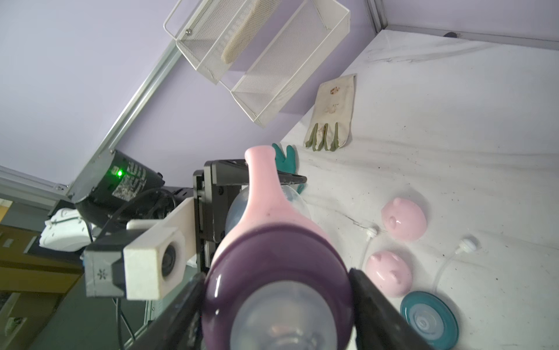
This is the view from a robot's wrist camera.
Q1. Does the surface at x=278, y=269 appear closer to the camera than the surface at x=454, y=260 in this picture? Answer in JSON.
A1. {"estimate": true}

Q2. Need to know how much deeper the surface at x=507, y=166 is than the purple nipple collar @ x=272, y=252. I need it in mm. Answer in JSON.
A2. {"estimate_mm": 233}

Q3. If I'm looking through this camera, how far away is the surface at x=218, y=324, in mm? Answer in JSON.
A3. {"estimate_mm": 77}

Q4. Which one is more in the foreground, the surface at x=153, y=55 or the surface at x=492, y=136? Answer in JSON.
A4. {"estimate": "surface at x=492, y=136"}

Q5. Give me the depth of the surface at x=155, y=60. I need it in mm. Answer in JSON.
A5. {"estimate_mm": 489}

